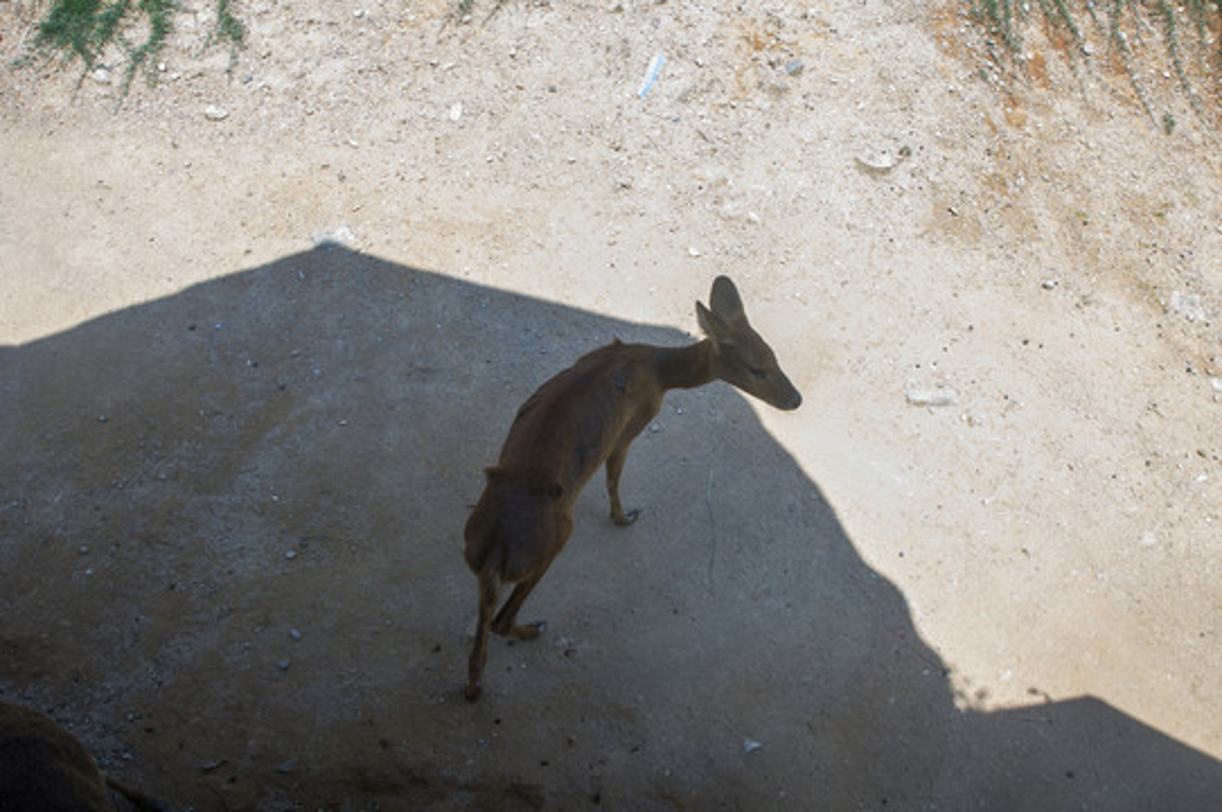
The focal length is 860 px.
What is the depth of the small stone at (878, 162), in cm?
831.2
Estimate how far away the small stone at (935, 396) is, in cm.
694.5
